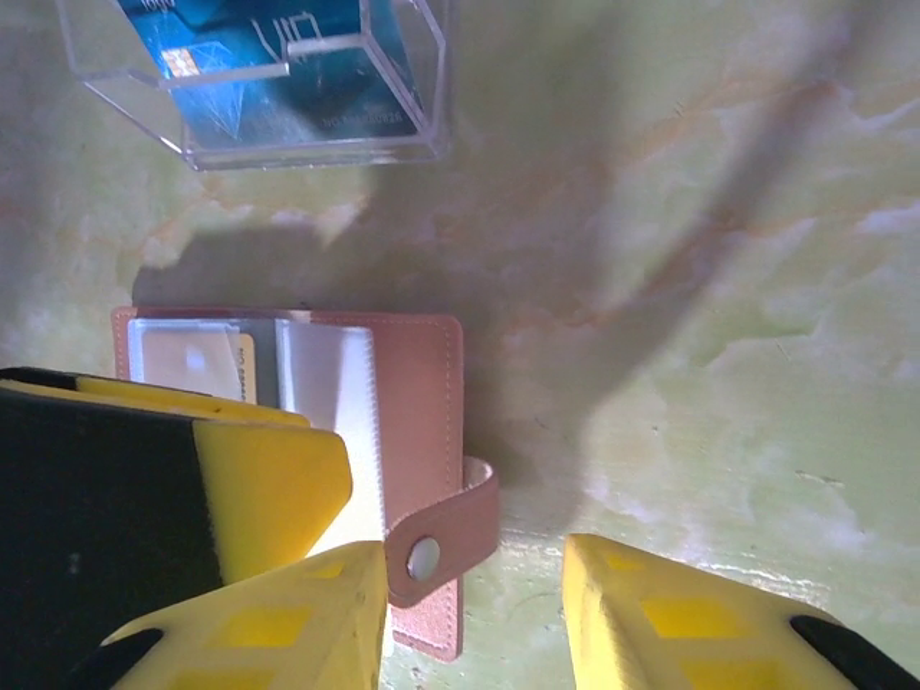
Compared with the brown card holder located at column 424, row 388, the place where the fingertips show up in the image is lower.
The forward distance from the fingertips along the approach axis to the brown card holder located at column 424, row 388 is 8.4 centimetres.
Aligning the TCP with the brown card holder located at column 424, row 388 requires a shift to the left.
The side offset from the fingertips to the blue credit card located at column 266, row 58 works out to 5.9 centimetres to the left.
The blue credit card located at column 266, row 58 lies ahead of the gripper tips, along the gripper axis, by 11.2 centimetres.
